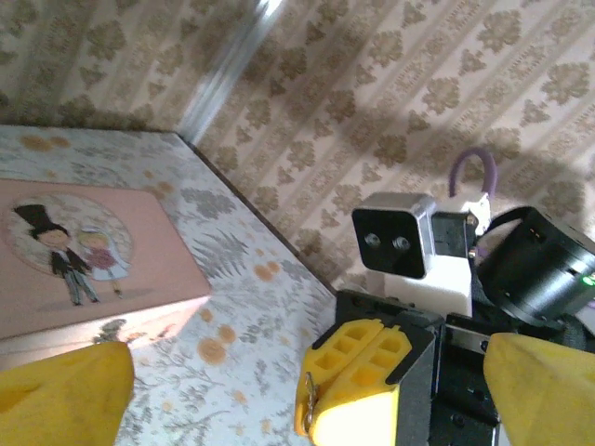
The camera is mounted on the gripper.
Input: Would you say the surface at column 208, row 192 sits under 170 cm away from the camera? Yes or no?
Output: yes
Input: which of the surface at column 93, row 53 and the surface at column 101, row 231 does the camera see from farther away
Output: the surface at column 93, row 53
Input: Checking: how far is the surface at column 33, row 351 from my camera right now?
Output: 28.5 cm
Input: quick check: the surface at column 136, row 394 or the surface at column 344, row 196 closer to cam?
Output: the surface at column 136, row 394
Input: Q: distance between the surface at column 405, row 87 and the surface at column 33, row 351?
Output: 68.7 cm
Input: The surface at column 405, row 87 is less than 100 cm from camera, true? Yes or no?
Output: yes
